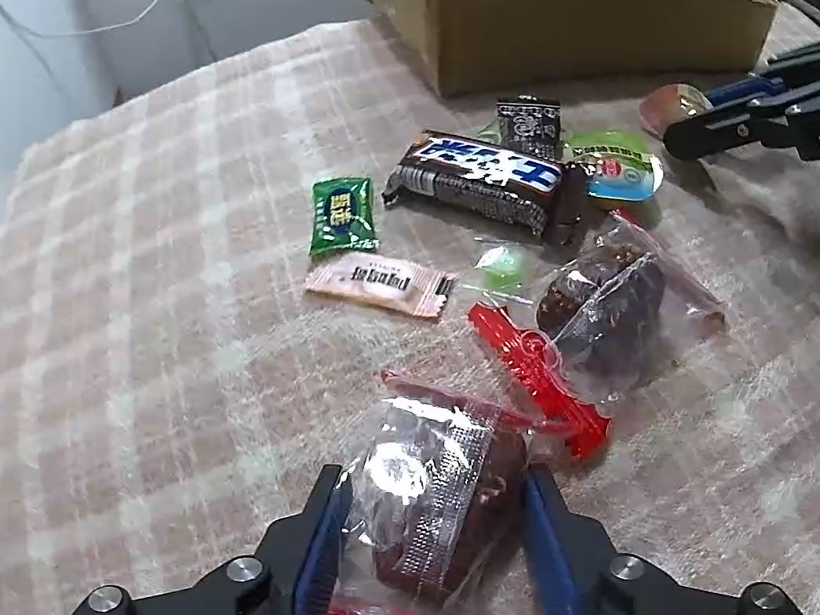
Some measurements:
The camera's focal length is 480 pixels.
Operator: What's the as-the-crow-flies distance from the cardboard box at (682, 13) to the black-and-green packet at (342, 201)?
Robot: roughly 8.6 inches
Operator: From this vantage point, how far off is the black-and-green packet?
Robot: Its depth is about 7.2 inches.
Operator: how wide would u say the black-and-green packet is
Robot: I'd put it at 0.9 inches.
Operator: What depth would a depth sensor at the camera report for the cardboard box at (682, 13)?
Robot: The depth is 7.7 inches.
